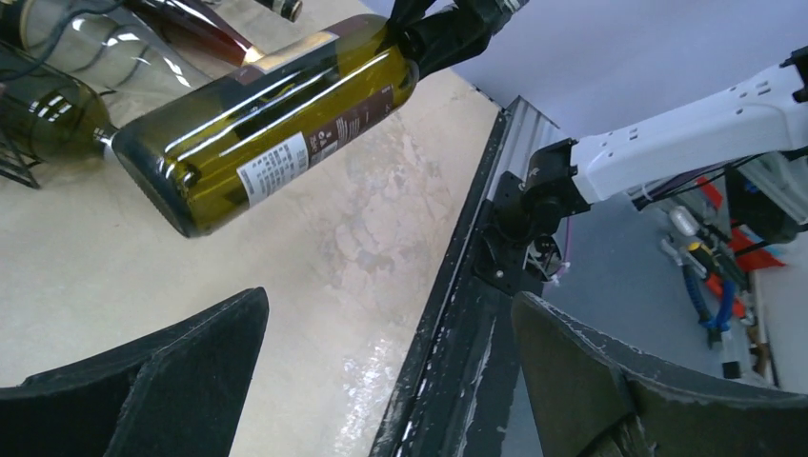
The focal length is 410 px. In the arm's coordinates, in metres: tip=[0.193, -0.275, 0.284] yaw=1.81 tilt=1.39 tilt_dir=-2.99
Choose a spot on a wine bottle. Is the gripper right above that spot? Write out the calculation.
Wine bottle: pixel (212, 151)
Going straight down, the gripper lands at: (267, 400)
Offset right in the image: about -0.077 m
Offset up in the image: about 0.093 m
Image right, in the arm's axes = (cos(yaw), sin(yaw)) = (cos(1.81), sin(1.81)) = (-0.237, 0.972)
Image up, in the arm's axes = (-sin(yaw), cos(yaw)) = (-0.972, -0.237)
Move = offset right * image right + offset up * image up = -0.077 * (-0.237, 0.972) + 0.093 * (-0.972, -0.237) = (-0.072, -0.097) m
New position = tip + move = (0.193, -0.275) + (-0.072, -0.097) = (0.121, -0.372) m
Distance to move = sqrt((-0.072)^2 + (-0.097)^2) = 0.121 m
Lined up (within 0.02 m)? 0.121 >= 0.02, so no
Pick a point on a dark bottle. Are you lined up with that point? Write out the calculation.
Dark bottle: pixel (183, 19)
Going straight down, the gripper lands at: (267, 400)
Offset right in the image: about -0.158 m
Offset up in the image: about 0.351 m
Image right, in the arm's axes = (cos(yaw), sin(yaw)) = (cos(1.81), sin(1.81)) = (-0.237, 0.972)
Image up, in the arm's axes = (-sin(yaw), cos(yaw)) = (-0.972, -0.237)
Move = offset right * image right + offset up * image up = -0.158 * (-0.237, 0.972) + 0.351 * (-0.972, -0.237) = (-0.304, -0.237) m
New position = tip + move = (0.193, -0.275) + (-0.304, -0.237) = (-0.111, -0.512) m
Distance to move = sqrt((-0.304)^2 + (-0.237)^2) = 0.385 m
Lined up (within 0.02 m)? 0.385 >= 0.02, so no
